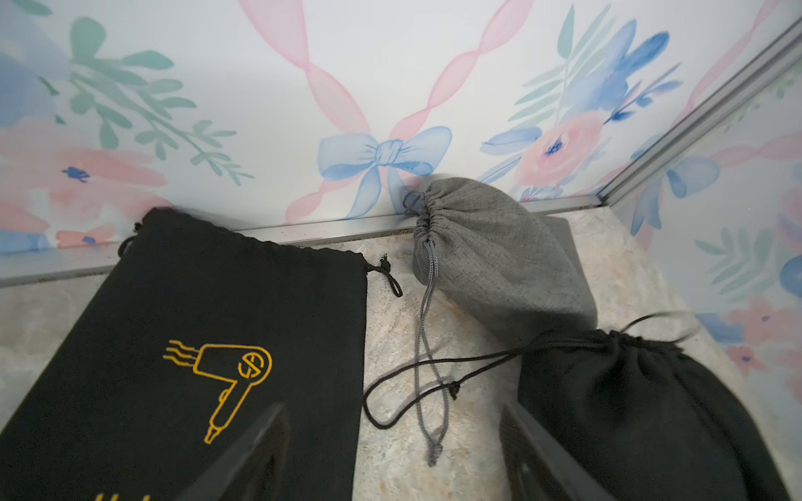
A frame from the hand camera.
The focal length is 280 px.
Which direction word would mislead someone about where the black fabric drawstring pouch seen at <218, 329> is relative to the grey pouch seen at <497, 254>, left or right?
A. right
B. left
A. right
To stop the black fabric drawstring pouch seen at <218, 329> from being pushed sideways into the grey pouch seen at <497, 254>, which side of the black fabric drawstring pouch seen at <218, 329> should a stopper go on, left or right, as the camera sees it?
A. left
B. right
B. right
